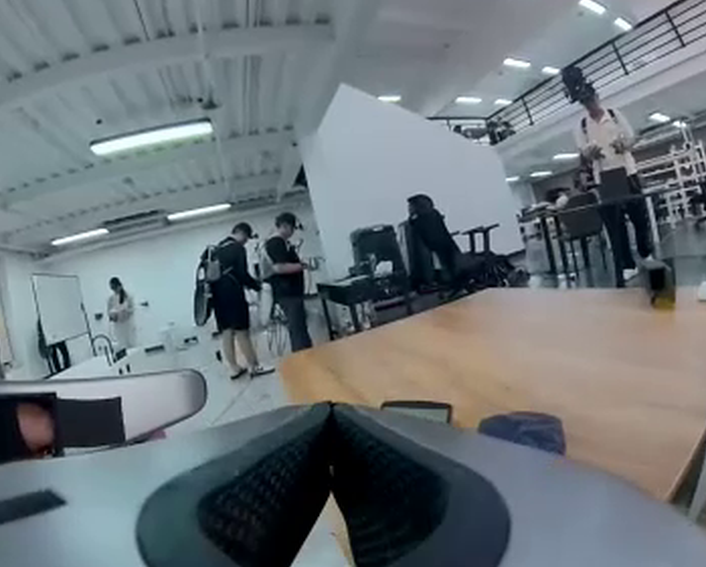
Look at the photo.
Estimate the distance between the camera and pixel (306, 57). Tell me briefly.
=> Pixel (306, 57) is at a depth of 2.4 meters.
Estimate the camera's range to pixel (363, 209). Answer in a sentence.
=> From the look of it, pixel (363, 209) is 3.9 meters from the camera.
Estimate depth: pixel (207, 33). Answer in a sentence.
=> From the look of it, pixel (207, 33) is 1.7 meters from the camera.
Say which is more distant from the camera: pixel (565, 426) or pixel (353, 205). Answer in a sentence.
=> Between pixel (353, 205) and pixel (565, 426), the one that lies farther from the camera is pixel (353, 205).
